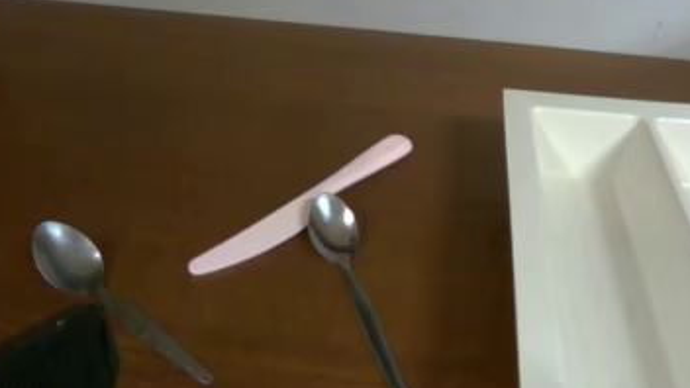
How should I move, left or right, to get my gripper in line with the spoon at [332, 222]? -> Left.
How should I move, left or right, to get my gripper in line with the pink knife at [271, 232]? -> Left.
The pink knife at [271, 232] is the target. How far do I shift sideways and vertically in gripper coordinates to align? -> Left: 85 mm; down: 151 mm.
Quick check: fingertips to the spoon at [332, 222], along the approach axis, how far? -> 216 mm.
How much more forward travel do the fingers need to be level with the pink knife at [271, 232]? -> 225 mm.
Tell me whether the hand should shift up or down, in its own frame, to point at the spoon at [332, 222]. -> Down.
